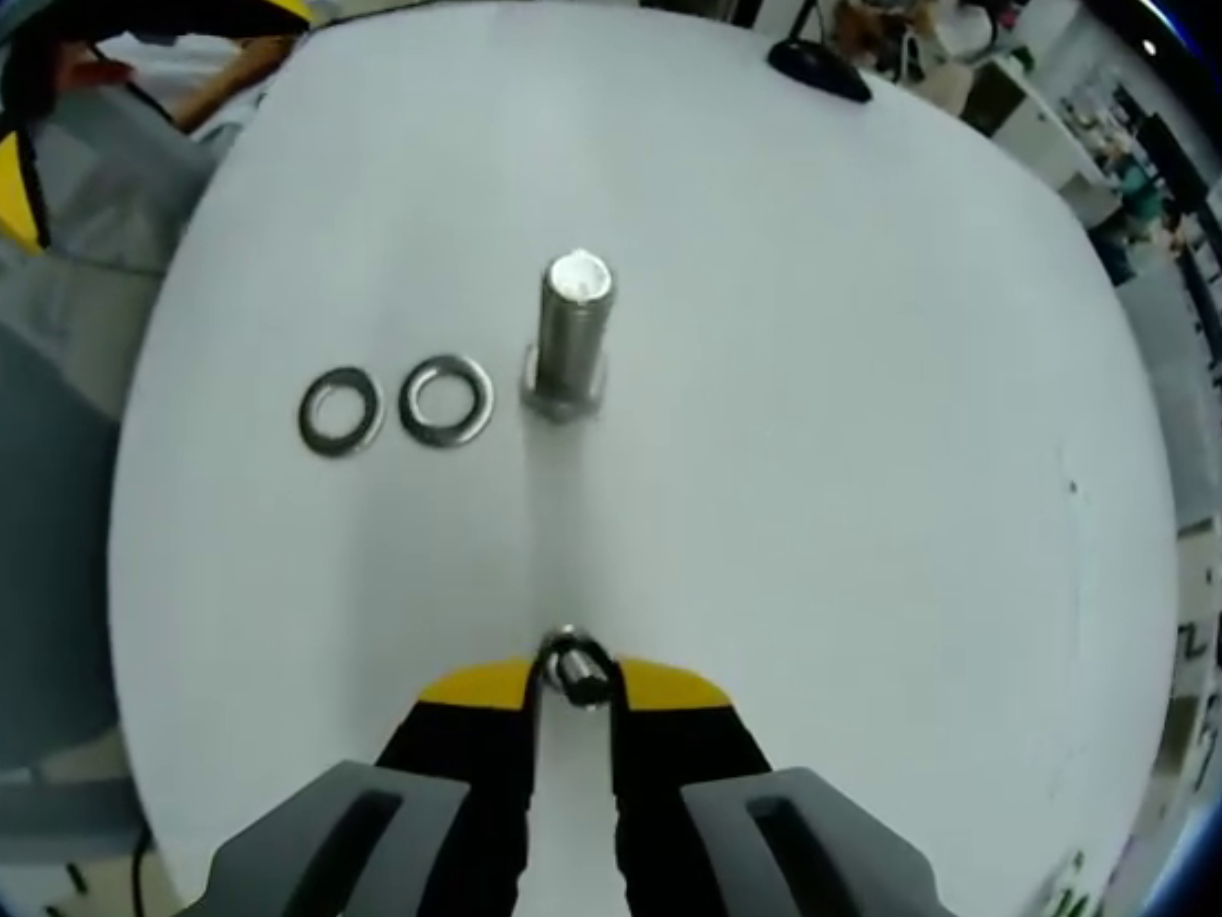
the large bolt at pixel [570, 328] width estimate:
2 cm
